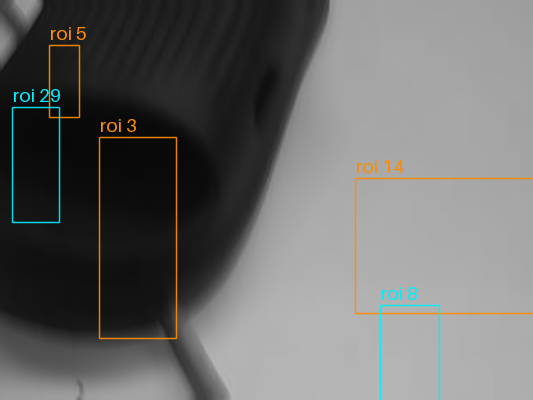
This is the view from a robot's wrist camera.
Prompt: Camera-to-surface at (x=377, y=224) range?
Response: That's 0.284m.

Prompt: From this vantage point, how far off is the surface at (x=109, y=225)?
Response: 0.243m or so.

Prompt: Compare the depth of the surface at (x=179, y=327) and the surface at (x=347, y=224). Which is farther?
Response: Probably the surface at (x=347, y=224).

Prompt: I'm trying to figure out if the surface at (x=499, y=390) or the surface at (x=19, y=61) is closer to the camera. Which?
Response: The surface at (x=499, y=390), it seems.

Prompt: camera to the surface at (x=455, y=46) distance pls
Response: The camera is 0.381m from the surface at (x=455, y=46).

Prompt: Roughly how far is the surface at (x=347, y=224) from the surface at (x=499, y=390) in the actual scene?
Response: Just about 0.085m.

